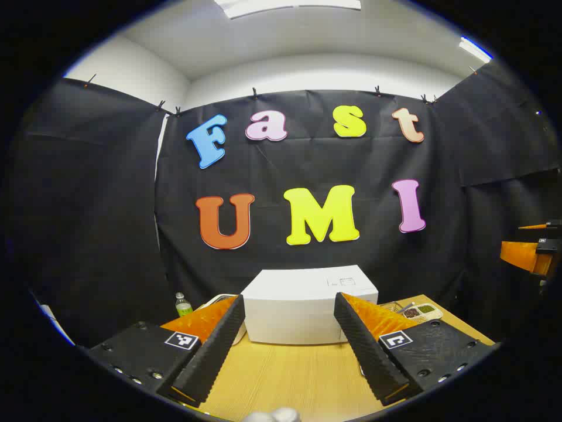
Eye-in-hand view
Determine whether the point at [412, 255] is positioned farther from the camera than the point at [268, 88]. no
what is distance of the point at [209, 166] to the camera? The depth at the point at [209, 166] is 90.2 cm.
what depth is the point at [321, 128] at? The point at [321, 128] appears at a camera distance of 88.3 cm.
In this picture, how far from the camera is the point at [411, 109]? The depth at the point at [411, 109] is 81.4 cm.
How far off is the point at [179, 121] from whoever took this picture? The point at [179, 121] sits 93.0 cm from the camera.
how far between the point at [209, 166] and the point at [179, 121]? The estimated distance from the point at [179, 121] to the point at [209, 166] is 46.7 cm.
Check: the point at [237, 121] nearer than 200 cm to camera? yes
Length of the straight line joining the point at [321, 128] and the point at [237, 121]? Going straight from the point at [321, 128] to the point at [237, 121] covers 46.2 cm.
